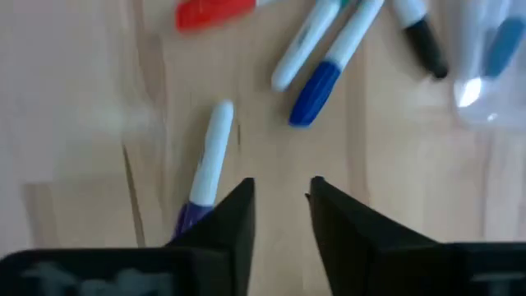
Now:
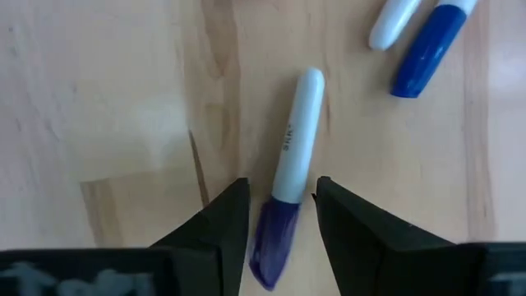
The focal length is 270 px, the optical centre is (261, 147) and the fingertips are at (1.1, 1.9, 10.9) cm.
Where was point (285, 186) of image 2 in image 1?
[200, 193]
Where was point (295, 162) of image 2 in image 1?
[209, 174]
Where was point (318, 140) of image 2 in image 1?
[229, 156]
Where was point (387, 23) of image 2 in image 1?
[283, 72]
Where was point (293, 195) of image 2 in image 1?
[207, 200]
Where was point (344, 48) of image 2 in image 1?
[253, 87]
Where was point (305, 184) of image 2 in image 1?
[216, 192]
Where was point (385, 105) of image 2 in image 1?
[284, 132]
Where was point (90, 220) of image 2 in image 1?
[29, 221]
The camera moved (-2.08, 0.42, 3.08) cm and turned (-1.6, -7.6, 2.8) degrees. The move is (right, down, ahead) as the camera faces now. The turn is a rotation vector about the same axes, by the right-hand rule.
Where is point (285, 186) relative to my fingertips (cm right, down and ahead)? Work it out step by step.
In image 1: (200, 193)
Lens distortion: small
With the camera's turn undone = (200, 193) rotated by (1.6, 7.6, -2.8) degrees = (239, 186)
Disparity in x = 239 − 285 = -46 px
Pixels from centre = 239 − 261 = -22 px
Depth = (focal length × move right − pixels from centre × move ahead) ÷ disparity = (270 × (-2.08) − (-22) × 3.08) ÷ (-46) = (-561.6 − (-67.76)) ÷ (-46) = -493.84 ÷ (-46) = 10.7 cm
Right of the camera = (x − centre x) × depth ÷ focal length = (285 − 261) × 10.7 ÷ 270 = 1.0 cm
Down from the camera = (y − centre y) × depth ÷ focal length = (186 − 147) × 10.7 ÷ 270 = 1.5 cm
Offset = (right, down, depth) − fingertips = (1.0, 1.5, 10.7) − (1.1, 1.9, 10.9) = (-0.1, -0.4, -0.2) cm
Is that point where the fingertips would close? yes
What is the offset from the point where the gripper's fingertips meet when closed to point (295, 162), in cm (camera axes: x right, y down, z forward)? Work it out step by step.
In image 1: (209, 174)
Lens distortion: small
With the camera's turn undone = (209, 174) rotated by (1.6, 7.6, -2.8) degrees = (247, 168)
Disparity in x = 247 − 295 = -48 px
Pixels from centre = 247 − 261 = -14 px
Depth = (focal length × move right − pixels from centre × move ahead) ÷ disparity = (270 × (-2.08) − (-14) × 3.08) ÷ (-48) = (-561.6 − (-43.12)) ÷ (-48) = -518.48 ÷ (-48) = 10.8 cm
Right of the camera = (x − centre x) × depth ÷ focal length = (295 − 261) × 10.8 ÷ 270 = 1.4 cm
Down from the camera = (y − centre y) × depth ÷ focal length = (162 − 147) × 10.8 ÷ 270 = 0.6 cm
Offset = (right, down, depth) − fingertips = (1.4, 0.6, 10.8) − (1.1, 1.9, 10.9) = (0.3, -1.3, -0.1) cm
Is that point where the fingertips would close? maybe
